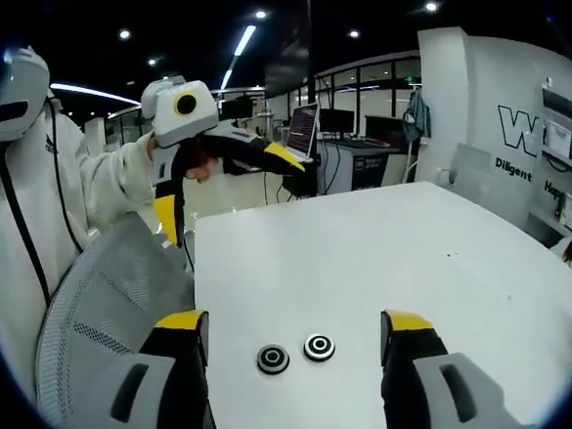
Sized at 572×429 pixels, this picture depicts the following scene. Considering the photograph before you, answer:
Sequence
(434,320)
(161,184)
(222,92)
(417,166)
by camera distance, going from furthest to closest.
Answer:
(222,92), (417,166), (434,320), (161,184)

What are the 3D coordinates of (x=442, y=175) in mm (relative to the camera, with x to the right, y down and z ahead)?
(1626, -412, 1686)

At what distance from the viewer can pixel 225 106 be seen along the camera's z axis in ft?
10.37

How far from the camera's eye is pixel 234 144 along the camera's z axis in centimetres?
21.0

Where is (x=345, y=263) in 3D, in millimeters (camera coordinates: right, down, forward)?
(131, 107, 434)

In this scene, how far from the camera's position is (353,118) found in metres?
2.62

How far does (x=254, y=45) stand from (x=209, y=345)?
4.36 metres

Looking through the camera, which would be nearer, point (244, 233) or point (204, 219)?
point (244, 233)

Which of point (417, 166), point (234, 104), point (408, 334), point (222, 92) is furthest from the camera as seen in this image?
point (222, 92)

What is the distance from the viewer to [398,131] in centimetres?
221.6

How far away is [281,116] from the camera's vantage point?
16.072 ft

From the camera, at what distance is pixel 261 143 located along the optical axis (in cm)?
21.2

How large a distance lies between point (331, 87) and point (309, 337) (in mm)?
5103

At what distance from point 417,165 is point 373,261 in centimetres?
242.7

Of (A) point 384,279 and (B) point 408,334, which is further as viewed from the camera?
(A) point 384,279

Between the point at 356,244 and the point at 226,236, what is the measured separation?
1.122 feet

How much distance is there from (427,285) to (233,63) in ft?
14.85

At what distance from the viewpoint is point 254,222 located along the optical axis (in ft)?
2.02

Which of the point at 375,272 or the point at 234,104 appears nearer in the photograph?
the point at 375,272

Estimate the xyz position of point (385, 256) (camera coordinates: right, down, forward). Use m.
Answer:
(0.236, 0.099, 0.445)

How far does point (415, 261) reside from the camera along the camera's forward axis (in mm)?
417

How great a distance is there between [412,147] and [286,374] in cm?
271.6

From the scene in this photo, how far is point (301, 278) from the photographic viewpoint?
0.40 metres
